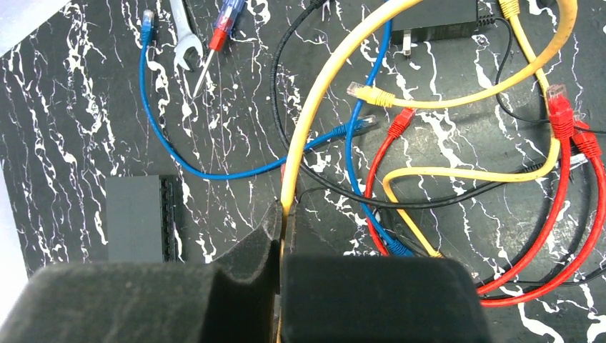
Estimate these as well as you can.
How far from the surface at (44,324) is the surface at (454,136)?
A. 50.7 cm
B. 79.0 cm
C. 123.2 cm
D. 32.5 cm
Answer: D
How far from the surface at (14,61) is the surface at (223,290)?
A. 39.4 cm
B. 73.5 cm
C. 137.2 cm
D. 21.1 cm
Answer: B
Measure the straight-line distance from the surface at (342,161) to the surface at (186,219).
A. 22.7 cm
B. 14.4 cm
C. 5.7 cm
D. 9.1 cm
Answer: A
